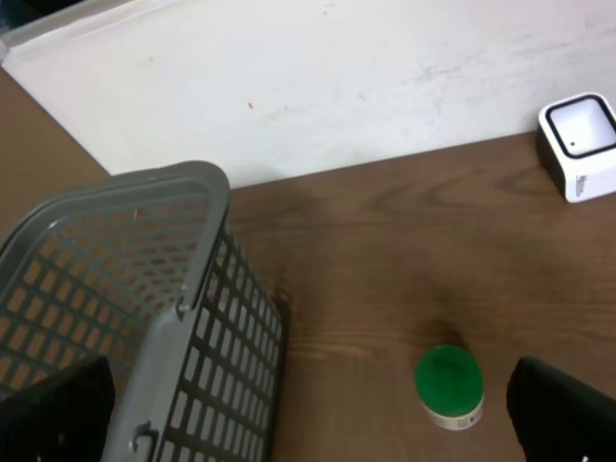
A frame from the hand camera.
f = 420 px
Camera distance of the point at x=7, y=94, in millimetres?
Maybe 650 millimetres.
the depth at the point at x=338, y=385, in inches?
I'd estimate 20.7 inches.
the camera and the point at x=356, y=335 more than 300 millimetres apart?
yep
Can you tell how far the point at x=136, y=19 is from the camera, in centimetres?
Estimated at 57.8 centimetres.
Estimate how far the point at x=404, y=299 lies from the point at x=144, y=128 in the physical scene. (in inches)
About 20.7 inches apart.
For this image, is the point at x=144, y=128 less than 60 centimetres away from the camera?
nope
